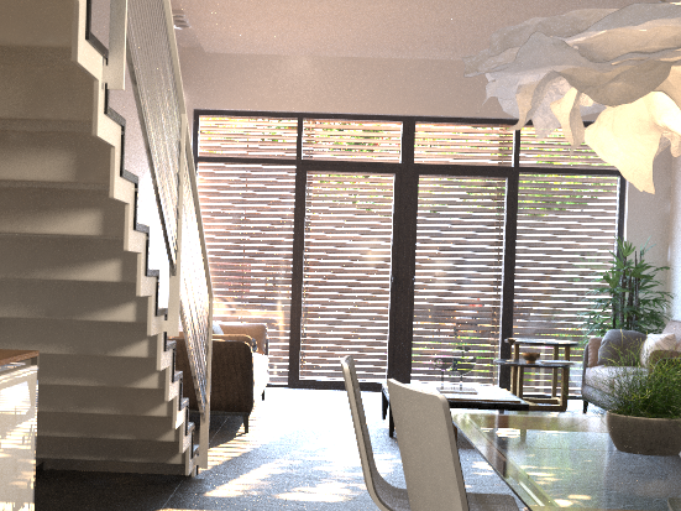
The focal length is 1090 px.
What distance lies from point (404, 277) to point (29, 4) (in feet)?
28.4

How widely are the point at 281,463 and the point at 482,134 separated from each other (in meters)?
5.80

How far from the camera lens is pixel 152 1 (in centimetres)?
398

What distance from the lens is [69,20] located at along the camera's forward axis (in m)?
3.12

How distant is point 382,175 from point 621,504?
370 inches

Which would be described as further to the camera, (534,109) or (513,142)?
(513,142)

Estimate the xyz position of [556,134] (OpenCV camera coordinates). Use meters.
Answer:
(2.27, -1.27, 11.71)

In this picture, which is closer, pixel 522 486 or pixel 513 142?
pixel 522 486

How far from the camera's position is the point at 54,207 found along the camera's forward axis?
399 cm

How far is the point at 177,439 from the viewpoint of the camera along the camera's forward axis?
18.8 feet

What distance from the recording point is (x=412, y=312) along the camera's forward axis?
1157 cm

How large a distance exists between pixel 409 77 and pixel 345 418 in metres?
4.04

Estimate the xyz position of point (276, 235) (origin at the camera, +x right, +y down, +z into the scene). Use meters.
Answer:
(-0.69, -0.21, 11.65)

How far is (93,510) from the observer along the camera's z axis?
5.27 meters

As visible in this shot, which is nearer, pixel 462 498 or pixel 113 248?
pixel 462 498

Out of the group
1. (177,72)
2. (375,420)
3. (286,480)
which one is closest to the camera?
(177,72)

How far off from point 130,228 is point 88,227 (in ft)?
0.53

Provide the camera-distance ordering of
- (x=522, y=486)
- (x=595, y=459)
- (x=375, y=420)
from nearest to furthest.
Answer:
(x=522, y=486), (x=595, y=459), (x=375, y=420)

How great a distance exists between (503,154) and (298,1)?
11.6 ft

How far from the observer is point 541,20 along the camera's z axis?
3.02 metres

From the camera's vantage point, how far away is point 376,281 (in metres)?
11.7

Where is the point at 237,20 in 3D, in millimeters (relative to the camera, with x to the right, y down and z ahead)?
(-909, -2071, 9717)

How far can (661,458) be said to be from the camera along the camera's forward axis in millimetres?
3060
